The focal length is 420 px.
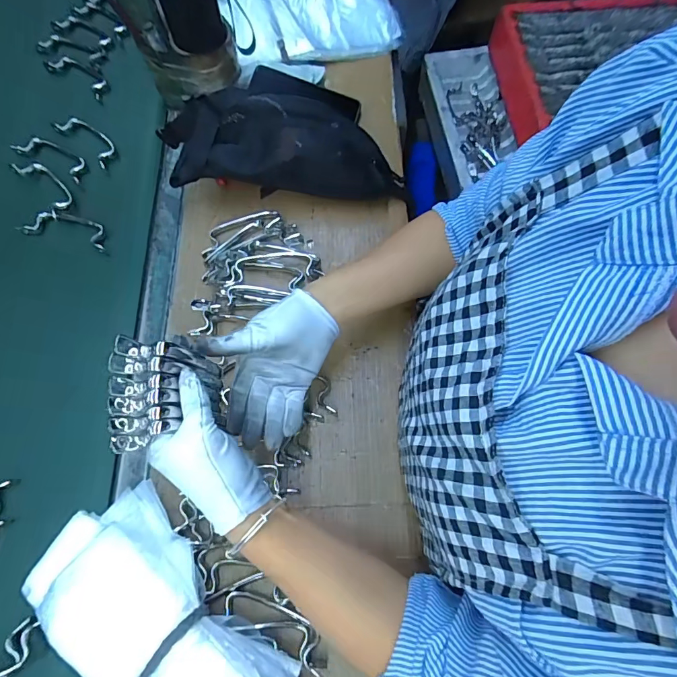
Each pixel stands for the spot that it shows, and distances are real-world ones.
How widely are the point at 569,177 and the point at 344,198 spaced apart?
363 mm

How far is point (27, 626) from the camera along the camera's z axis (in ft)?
1.327

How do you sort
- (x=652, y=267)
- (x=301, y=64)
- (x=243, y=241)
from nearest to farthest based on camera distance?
(x=652, y=267) < (x=243, y=241) < (x=301, y=64)

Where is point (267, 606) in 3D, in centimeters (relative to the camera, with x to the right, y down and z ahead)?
(-7.1, 27.0, 42.2)

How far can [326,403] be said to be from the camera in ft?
1.628

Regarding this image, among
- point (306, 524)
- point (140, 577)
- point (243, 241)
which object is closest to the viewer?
point (306, 524)

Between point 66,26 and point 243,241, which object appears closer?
point 243,241

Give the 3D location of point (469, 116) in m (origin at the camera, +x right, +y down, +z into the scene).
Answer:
(0.280, -0.476, 0.901)

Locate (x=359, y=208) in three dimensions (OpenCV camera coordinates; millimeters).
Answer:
(29, -180, 586)

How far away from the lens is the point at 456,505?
26.6 cm

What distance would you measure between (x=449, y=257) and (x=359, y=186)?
183 mm

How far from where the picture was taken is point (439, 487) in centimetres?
28.3

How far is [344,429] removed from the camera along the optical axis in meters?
0.487

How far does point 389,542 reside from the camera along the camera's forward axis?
0.472 m

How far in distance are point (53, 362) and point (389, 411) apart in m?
0.718

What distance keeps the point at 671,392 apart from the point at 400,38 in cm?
71.2

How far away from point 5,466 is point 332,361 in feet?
2.417

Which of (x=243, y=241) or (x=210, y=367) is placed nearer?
(x=210, y=367)

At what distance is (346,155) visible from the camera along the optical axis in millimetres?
532

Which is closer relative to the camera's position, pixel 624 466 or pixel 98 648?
pixel 624 466

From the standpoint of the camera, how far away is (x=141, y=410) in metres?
0.341

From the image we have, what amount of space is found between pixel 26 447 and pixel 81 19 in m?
0.796

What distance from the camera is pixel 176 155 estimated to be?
61.1 cm
